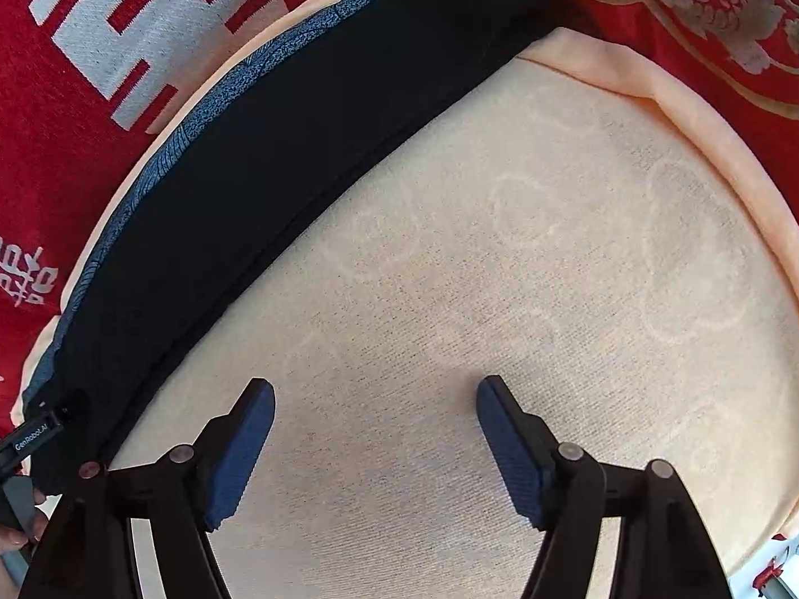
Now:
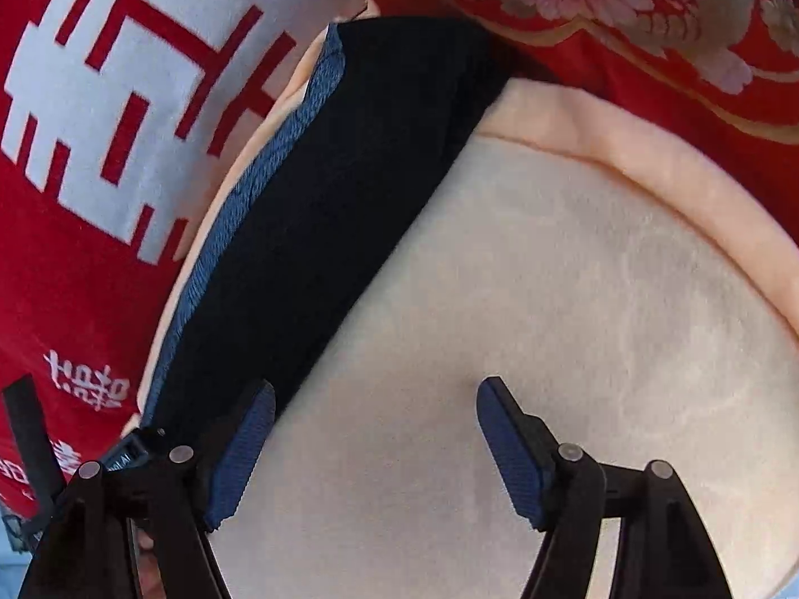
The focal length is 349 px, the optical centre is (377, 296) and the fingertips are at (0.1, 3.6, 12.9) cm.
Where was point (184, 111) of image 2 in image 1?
out of view
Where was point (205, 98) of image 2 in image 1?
out of view
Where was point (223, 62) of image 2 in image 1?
out of view
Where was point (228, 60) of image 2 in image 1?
out of view
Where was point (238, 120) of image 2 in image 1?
[266, 3]
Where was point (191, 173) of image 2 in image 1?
[200, 41]
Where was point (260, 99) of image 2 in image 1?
out of view
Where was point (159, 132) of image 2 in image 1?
out of view
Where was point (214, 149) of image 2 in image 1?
[232, 24]
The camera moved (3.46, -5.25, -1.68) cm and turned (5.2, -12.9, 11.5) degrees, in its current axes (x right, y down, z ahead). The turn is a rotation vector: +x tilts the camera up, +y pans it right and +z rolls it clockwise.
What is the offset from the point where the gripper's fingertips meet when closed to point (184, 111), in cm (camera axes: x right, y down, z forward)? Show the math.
In image 1: out of view, so can't triangulate
Estimated depth ~ 22.4 cm
Right of the camera ~ -15.9 cm
Down from the camera ~ -15.2 cm
Offset = (right, down, depth) - fingertips = (-15.9, -15.2, 22.4) - (0.1, 3.6, 12.9) = (-16.0, -18.8, 9.5) cm
Would the fingertips close on that exact spot? no
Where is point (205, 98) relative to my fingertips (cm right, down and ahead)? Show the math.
In image 1: out of view, so can't triangulate
Estimated depth ~ 22.7 cm
Right of the camera ~ -14.1 cm
Down from the camera ~ -16.3 cm
Offset = (right, down, depth) - fingertips = (-14.1, -16.3, 22.7) - (0.1, 3.6, 12.9) = (-14.2, -19.9, 9.8) cm
Would the fingertips close on that exact spot? no
